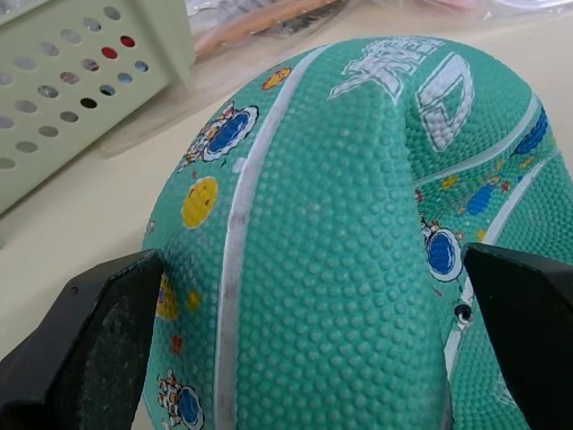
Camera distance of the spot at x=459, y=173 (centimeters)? 11.7 cm
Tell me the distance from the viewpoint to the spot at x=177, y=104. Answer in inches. 14.2 in
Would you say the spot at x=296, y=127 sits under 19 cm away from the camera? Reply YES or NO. YES
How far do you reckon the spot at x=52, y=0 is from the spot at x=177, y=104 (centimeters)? 12.3 cm
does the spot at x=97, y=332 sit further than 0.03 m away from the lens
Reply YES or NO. YES
